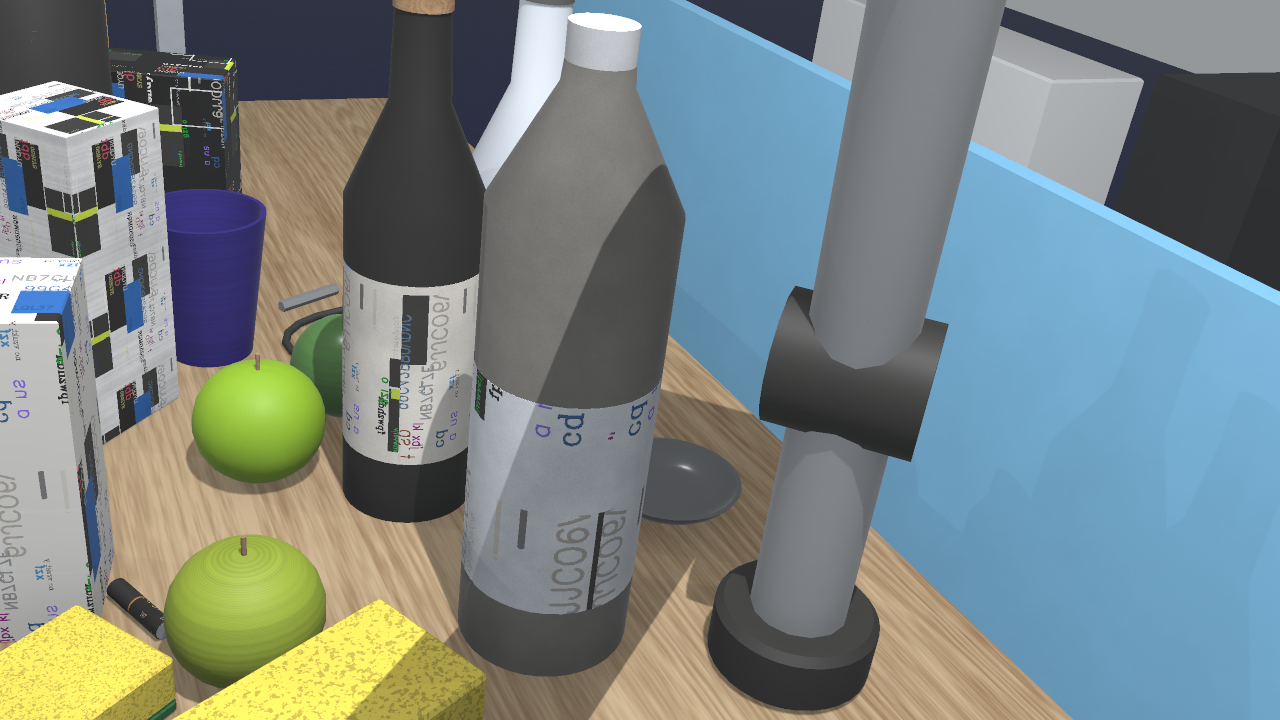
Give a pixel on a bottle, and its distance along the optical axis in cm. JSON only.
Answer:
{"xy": [568, 365], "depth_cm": 50.1}

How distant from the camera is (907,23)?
41.8cm

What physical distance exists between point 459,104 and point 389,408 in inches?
115.74

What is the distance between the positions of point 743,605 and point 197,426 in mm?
322

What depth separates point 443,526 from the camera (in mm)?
681

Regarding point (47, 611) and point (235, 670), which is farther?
point (47, 611)

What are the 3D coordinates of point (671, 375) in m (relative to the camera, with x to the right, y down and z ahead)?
(0.023, 0.011, 0.874)

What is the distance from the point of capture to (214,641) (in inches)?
20.33

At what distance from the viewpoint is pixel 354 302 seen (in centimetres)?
62.5

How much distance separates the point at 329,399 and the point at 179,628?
0.769 ft

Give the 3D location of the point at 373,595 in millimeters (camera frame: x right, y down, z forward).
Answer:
(-140, 124, 622)

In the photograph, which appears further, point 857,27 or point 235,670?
point 857,27

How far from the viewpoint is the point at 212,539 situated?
0.646m

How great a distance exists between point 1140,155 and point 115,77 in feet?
5.640

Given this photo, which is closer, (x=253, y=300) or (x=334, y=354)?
(x=334, y=354)

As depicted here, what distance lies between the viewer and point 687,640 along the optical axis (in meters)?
0.620

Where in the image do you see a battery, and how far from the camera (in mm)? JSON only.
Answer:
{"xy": [137, 606], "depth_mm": 579}

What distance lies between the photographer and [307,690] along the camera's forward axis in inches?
19.89

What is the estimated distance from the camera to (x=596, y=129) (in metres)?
0.475
